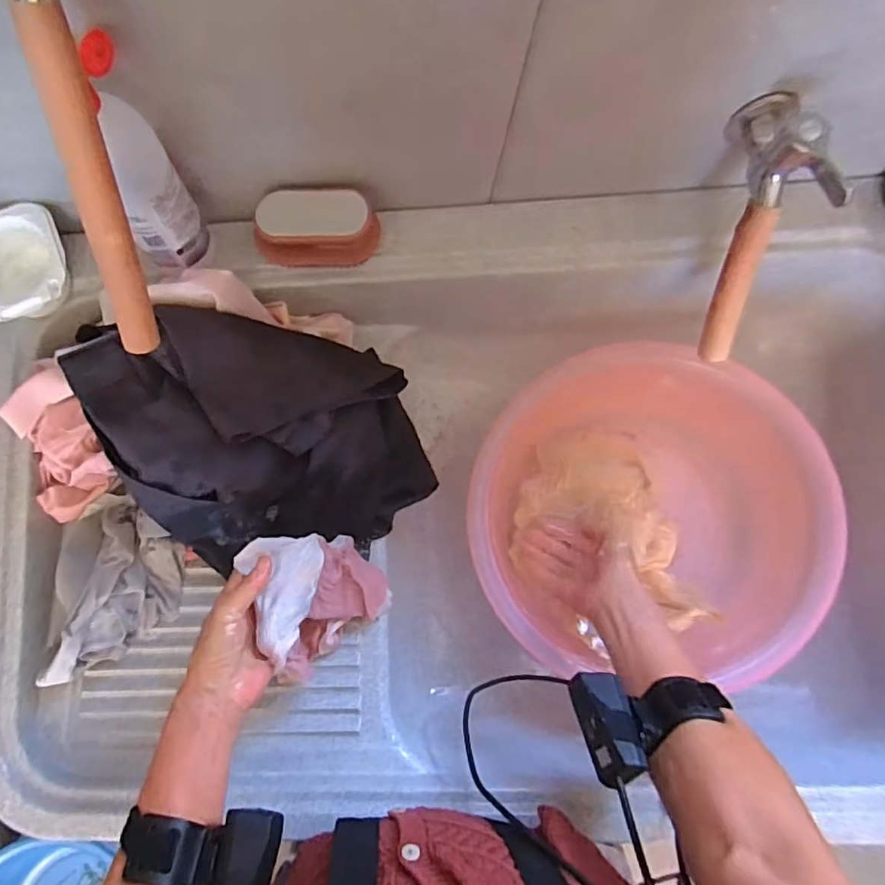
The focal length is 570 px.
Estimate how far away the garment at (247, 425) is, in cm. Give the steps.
Edge pixels: (59, 353), (437, 484)
Actual span ≈ 37.3 cm
Span in pixels = √((437 - 59)² + (484 - 353)²) = 400 px
Depth = focal length × actual span / span in pixels = 570 × 37.3 / 400 = 53.2 cm
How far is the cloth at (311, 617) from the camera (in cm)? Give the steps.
Edge pixels: (260, 654), (373, 565)
Actual span ≈ 12.6 cm
Span in pixels = √((373 - 260)² + (654 - 565)²) = 144 px
Depth = focal length × actual span / span in pixels = 570 × 12.6 / 144 = 49.9 cm
